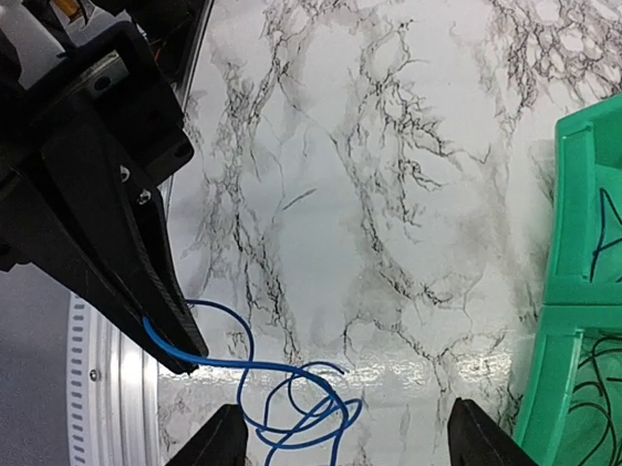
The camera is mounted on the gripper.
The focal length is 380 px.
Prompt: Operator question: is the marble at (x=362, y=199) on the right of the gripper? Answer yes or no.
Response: yes

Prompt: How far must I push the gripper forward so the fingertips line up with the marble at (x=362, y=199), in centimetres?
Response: 18.4 cm

